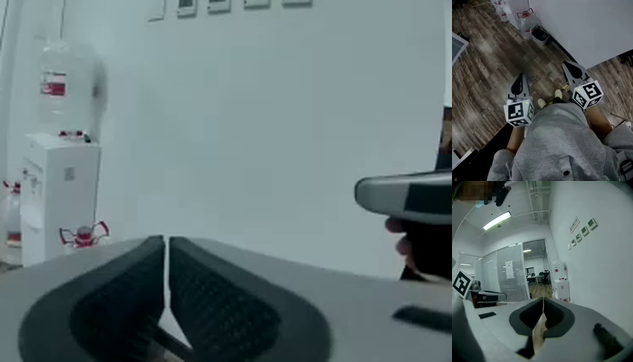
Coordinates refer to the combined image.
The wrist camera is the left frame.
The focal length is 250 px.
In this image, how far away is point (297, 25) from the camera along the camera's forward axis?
659 mm

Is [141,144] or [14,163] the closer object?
[141,144]

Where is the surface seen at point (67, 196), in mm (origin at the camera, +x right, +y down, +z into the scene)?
(-706, 104, 1027)

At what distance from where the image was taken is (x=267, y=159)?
0.79 meters

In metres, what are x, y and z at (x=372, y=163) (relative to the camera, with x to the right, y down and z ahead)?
(0.391, -0.032, 0.668)

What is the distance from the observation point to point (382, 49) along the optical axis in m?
0.59

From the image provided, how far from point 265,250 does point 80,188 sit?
845 mm

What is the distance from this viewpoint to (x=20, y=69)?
1114 millimetres

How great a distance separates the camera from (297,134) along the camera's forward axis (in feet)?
2.41

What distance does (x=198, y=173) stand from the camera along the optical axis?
902 millimetres

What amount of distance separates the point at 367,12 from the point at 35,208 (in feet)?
4.77

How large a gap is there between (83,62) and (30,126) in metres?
0.74

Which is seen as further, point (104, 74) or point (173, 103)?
point (104, 74)

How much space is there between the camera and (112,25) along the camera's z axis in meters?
0.95

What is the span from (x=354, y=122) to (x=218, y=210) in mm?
499

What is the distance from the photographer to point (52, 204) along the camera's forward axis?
0.97m

